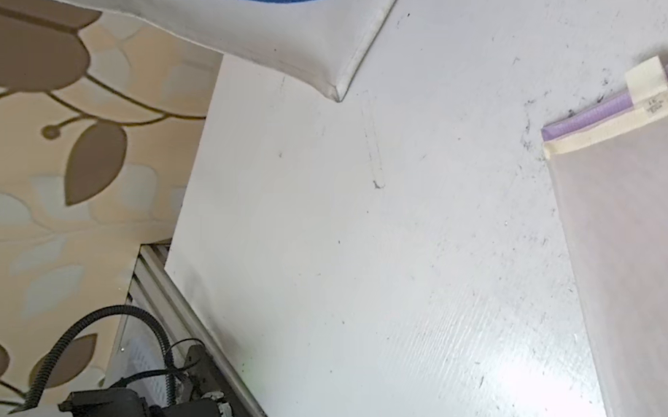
Operator: Estimate the true distance between point (455,209) and point (15,279).
Robot: approx. 64.2 centimetres
Operator: does point (455,209) sit further than 50 centimetres away from the lens
Robot: no
Operator: Please report the distance between the lens and point (461,221).
Robot: approx. 36.5 centimetres
Operator: how far away is point (490,106) from the camera in this shot
Robot: approx. 34.7 centimetres
Operator: What depth does the camera see point (108,82) at?
Robot: approx. 72.7 centimetres
Operator: Which is farther from the spot the photo was taken from, point (523,102) or point (403,8)?
Robot: point (403,8)
Operator: For the log: distance between point (108,82) and point (490,106)?
Robot: approx. 54.7 centimetres
Operator: Is the separation between point (15,279) and the camera under 32 centimetres?
Robot: no
